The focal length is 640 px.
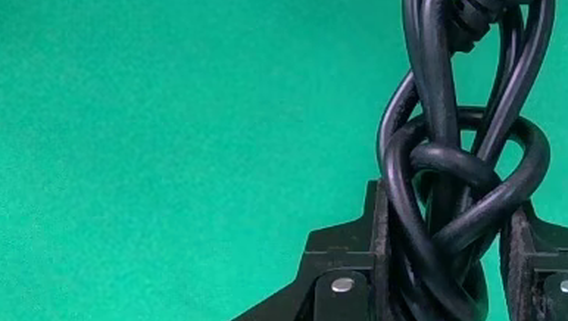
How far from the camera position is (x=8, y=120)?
1.156ft

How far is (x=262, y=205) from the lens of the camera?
0.315m

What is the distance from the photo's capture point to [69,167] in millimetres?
346

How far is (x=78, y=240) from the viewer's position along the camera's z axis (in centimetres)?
35.0

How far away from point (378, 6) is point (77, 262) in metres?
0.201

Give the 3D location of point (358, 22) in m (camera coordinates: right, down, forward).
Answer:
(0.034, -0.061, 0.289)

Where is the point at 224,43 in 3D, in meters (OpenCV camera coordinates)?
(-0.025, -0.054, 0.310)

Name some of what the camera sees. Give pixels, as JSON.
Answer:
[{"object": "power cord", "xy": [455, 180]}]

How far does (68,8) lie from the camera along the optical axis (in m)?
0.332

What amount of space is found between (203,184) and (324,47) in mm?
89

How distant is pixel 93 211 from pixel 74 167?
0.93 inches

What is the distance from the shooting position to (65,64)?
0.338 m

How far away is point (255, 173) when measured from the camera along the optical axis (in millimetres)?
314

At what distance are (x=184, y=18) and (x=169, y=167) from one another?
0.071 metres

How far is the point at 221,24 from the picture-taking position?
0.309m
